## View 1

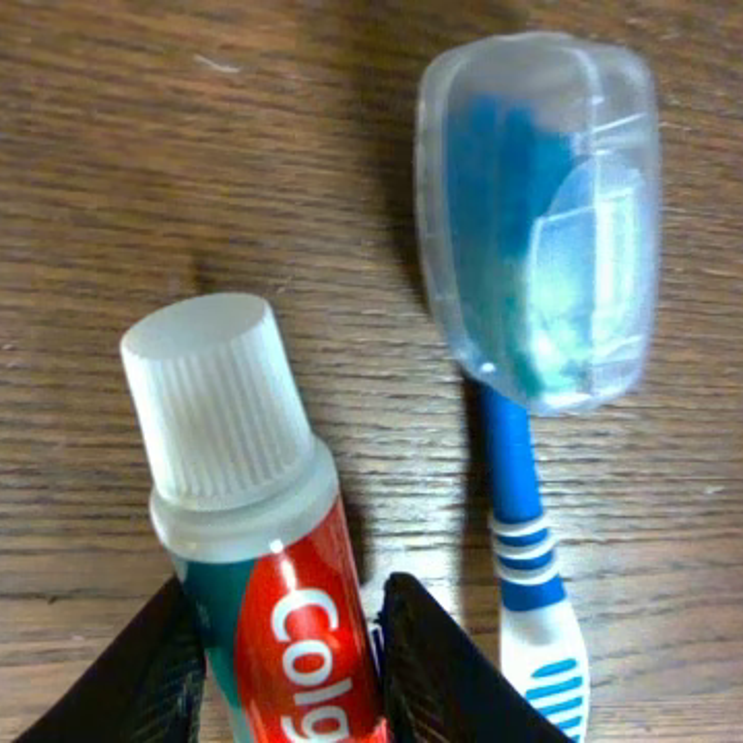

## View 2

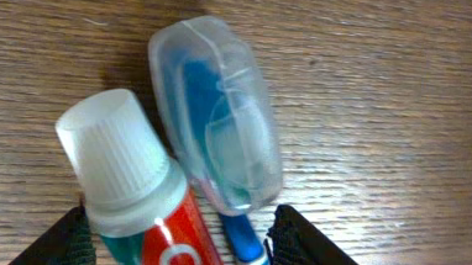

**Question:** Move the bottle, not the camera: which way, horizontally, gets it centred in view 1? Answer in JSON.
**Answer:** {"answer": "right"}

